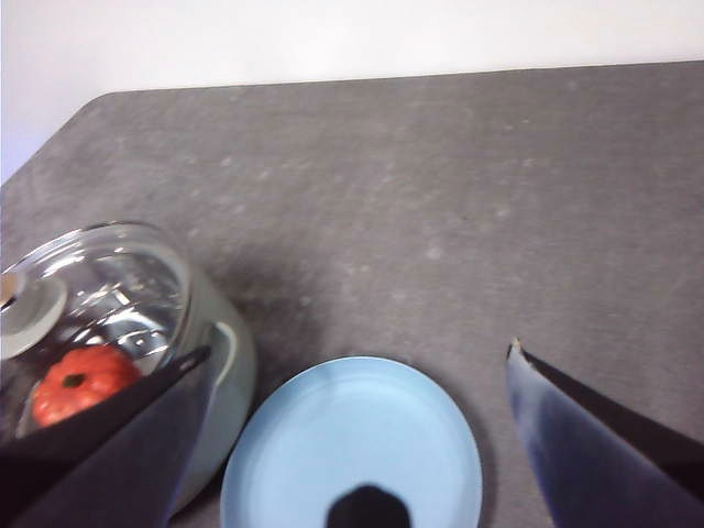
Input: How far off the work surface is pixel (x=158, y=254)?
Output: ~12.5 cm.
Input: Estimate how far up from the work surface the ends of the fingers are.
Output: ~28.5 cm.
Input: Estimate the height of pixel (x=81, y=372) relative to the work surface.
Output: ~11.1 cm.
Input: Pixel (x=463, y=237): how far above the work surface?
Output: ~0.0 cm.
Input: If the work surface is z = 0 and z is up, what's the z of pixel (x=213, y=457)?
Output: ~4.3 cm.
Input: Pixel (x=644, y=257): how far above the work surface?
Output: ~0.0 cm.
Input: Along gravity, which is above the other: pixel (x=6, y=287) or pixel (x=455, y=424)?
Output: Pixel (x=6, y=287).
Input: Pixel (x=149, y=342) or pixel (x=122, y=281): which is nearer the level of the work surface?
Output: Pixel (x=149, y=342).
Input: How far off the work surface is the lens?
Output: ~40.1 cm.
